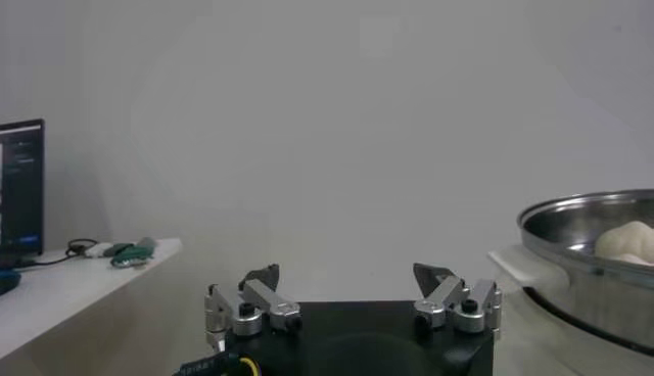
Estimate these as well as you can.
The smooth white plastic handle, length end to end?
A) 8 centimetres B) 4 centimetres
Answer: A
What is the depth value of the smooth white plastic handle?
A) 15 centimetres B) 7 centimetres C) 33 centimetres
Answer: C
